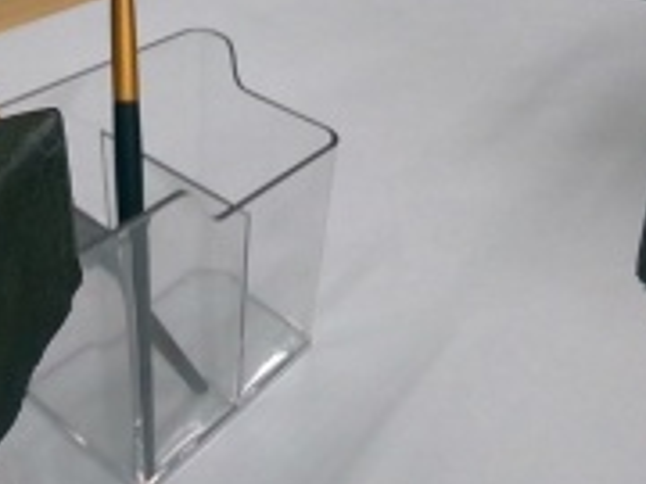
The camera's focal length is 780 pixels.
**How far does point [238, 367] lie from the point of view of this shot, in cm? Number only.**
24.1

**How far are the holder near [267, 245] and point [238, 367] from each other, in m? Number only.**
0.044

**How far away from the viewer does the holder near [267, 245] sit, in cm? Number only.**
22.1

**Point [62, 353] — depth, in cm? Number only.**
16.9

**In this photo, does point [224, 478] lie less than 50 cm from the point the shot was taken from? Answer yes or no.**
yes

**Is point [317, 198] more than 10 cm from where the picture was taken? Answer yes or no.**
yes

